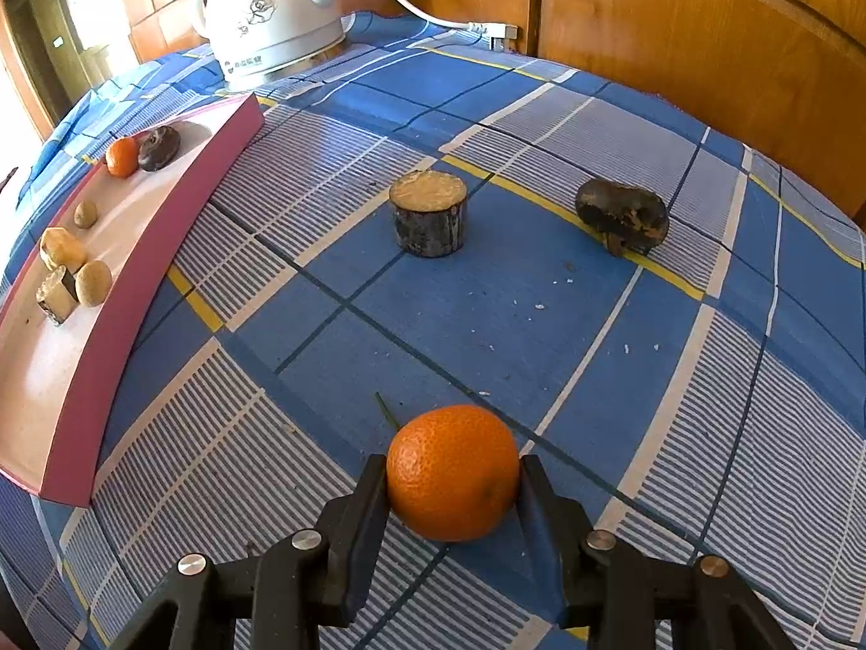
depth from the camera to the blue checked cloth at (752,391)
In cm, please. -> About 14 cm.
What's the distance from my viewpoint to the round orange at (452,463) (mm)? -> I'd say 100 mm.
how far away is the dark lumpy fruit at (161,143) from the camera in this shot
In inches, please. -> Somewhere near 9 in.
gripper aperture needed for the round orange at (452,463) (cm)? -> About 4 cm, judging by the image.
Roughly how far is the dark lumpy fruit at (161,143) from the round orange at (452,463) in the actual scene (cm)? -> I'd say 34 cm.
